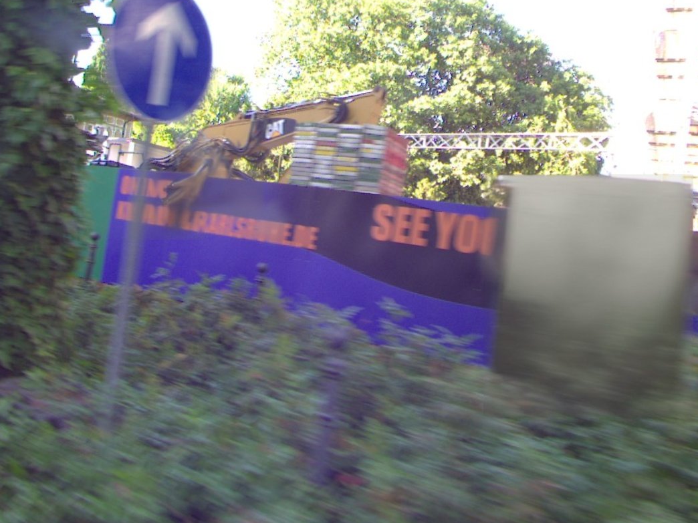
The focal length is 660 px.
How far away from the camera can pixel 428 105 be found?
37130mm

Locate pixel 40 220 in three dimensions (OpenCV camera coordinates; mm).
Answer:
(-1752, -228, 3721)

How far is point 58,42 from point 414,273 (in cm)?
384

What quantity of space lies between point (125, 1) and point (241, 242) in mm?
4949

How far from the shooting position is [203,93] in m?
2.99

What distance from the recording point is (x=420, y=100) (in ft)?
124

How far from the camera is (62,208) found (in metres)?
3.86

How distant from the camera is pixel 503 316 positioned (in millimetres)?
6181

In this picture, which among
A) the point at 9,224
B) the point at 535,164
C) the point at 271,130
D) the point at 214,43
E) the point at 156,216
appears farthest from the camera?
the point at 535,164

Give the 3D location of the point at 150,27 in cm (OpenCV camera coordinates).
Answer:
(-81, -92, 265)

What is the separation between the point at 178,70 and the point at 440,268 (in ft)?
13.2

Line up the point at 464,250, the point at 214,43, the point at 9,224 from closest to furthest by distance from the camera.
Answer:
1. the point at 214,43
2. the point at 9,224
3. the point at 464,250

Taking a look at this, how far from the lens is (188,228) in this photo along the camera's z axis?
25.7ft

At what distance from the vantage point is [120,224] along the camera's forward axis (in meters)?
8.45

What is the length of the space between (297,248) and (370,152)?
4.21ft

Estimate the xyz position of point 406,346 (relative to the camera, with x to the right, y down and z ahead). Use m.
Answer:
(0.55, 0.79, 6.40)

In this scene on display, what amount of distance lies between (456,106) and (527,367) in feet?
110

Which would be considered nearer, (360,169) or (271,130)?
(360,169)

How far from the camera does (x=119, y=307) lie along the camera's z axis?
6850 mm

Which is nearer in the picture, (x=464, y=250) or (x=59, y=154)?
(x=59, y=154)

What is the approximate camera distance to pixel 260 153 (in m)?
14.0

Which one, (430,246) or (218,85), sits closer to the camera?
(218,85)

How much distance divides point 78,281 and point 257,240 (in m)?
3.30
